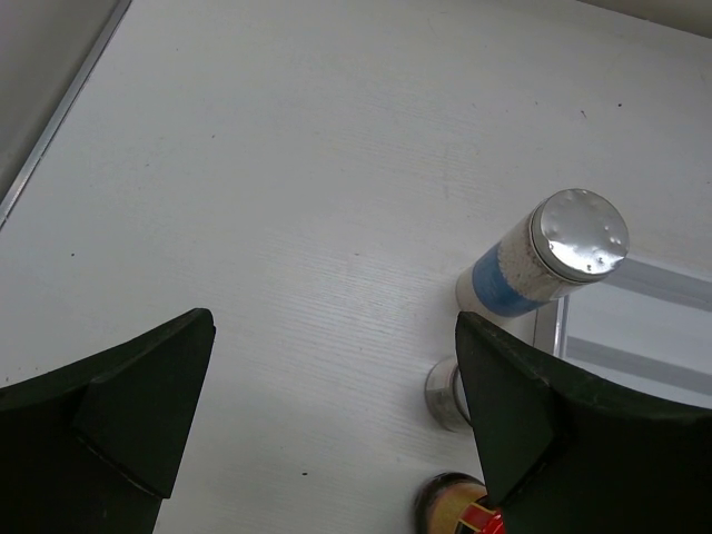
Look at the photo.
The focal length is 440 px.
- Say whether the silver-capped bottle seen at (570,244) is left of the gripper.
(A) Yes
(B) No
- B
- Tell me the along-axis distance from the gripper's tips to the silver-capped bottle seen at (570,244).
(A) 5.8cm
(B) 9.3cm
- B
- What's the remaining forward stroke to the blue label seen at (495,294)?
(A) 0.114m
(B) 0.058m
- A
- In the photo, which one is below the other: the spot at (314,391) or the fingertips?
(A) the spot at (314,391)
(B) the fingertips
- A
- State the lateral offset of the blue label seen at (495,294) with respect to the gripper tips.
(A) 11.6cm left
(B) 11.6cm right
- B
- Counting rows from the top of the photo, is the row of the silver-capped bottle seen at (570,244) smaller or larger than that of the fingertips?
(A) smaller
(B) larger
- A
